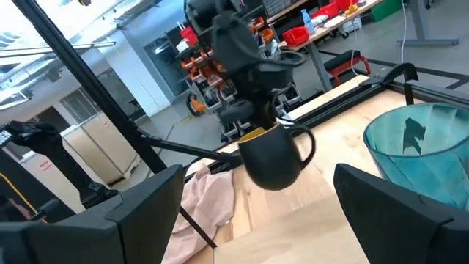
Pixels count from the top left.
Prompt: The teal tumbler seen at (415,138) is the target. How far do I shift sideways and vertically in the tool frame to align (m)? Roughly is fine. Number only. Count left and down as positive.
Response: (-0.19, 0.04)

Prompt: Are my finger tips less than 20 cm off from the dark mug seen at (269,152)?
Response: no

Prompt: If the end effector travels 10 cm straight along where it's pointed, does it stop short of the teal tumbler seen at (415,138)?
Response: yes

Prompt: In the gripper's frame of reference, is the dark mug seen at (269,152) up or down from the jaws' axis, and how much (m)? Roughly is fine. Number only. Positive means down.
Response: 0.11

